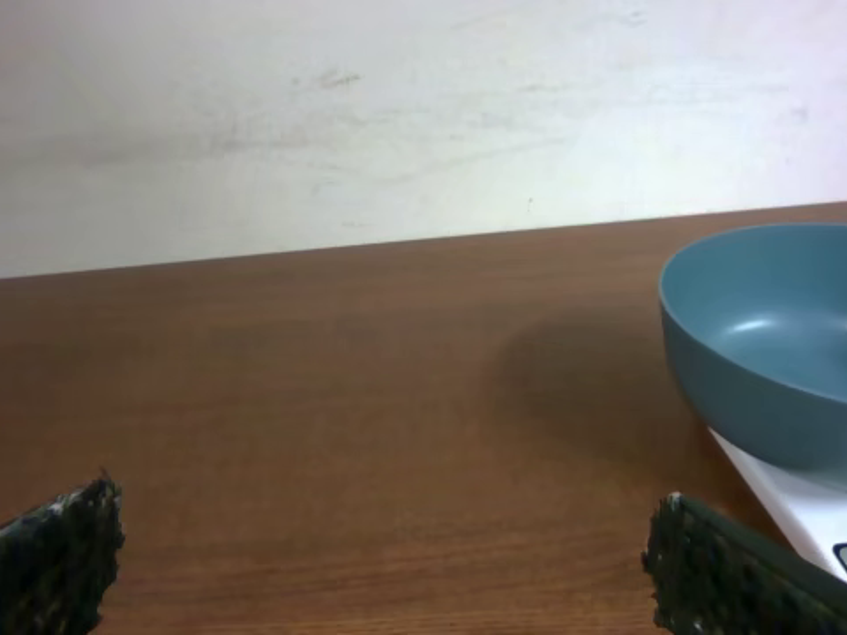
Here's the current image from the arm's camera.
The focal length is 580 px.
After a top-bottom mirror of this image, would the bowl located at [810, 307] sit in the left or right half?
right
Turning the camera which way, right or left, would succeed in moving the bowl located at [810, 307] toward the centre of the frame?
right
